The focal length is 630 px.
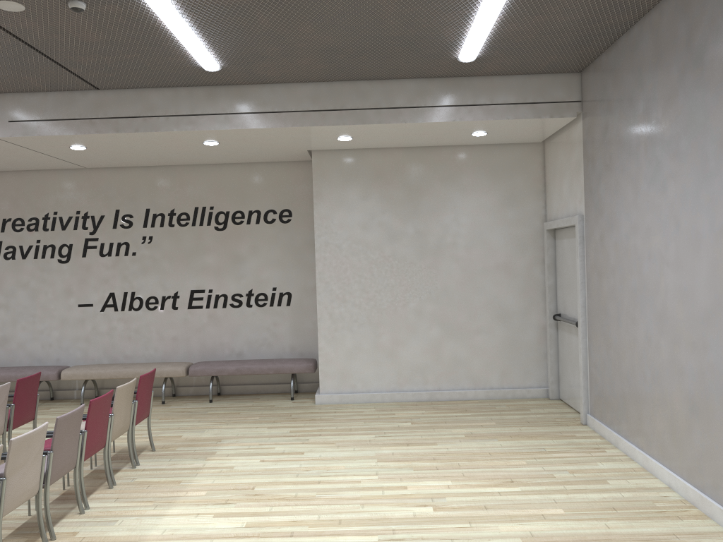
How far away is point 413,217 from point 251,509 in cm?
477

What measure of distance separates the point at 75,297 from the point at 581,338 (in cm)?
731

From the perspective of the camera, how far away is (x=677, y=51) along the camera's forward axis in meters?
4.88

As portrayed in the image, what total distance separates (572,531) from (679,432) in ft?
4.43

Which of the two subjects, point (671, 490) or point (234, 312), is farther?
point (234, 312)

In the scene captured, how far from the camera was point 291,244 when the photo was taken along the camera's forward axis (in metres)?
9.51

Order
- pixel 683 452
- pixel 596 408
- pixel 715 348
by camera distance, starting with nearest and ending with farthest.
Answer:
pixel 715 348, pixel 683 452, pixel 596 408

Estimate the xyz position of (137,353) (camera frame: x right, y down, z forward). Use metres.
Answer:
(-3.43, 1.26, 9.57)

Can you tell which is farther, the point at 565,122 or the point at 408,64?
the point at 565,122

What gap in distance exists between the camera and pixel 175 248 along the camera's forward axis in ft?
31.3

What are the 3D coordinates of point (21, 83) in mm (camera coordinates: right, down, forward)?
(-3689, -2040, 6794)

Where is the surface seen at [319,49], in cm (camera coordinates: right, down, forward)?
(-40, -213, 602)

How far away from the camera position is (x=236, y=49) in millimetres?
5925

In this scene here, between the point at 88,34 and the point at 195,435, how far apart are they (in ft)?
14.3

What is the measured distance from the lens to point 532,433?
6.88 meters

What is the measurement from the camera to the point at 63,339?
9.58m

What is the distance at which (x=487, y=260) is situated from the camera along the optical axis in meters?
8.63

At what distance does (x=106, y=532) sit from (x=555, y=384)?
19.4 ft

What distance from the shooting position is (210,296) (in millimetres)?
9538

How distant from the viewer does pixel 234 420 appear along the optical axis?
7903mm

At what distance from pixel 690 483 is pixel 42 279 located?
29.3 ft

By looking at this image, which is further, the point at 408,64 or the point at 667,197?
the point at 408,64

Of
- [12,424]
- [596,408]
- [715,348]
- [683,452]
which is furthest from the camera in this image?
[596,408]
